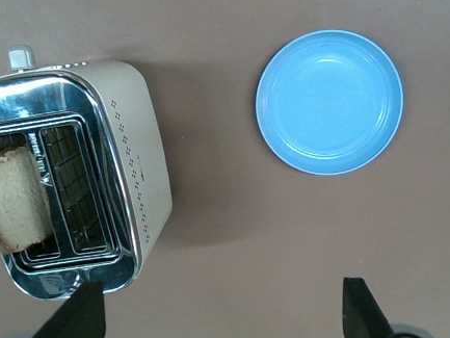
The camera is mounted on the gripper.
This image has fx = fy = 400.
Query: Set the gripper width for the blue plate @ (329, 91): how wide is it?
A. 10.3 cm B. 19.9 cm C. 5.4 cm D. 38.2 cm
Result: B
Query: If I'm looking through this camera, how far away is the slice @ (9, 205)?
A. 11.8 cm B. 21.5 cm C. 39.2 cm D. 71.5 cm
Result: C
Query: Pick the nearer of the toaster @ (83, 117) and the blue plate @ (329, 91).
A. the blue plate B. the toaster
Result: B
